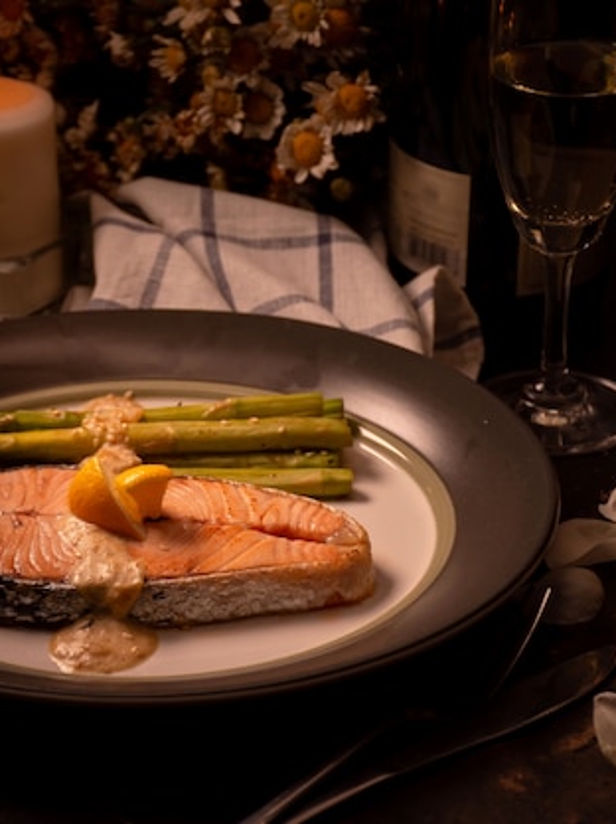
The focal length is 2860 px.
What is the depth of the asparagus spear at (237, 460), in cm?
105.9
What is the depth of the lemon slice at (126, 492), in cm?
97.3
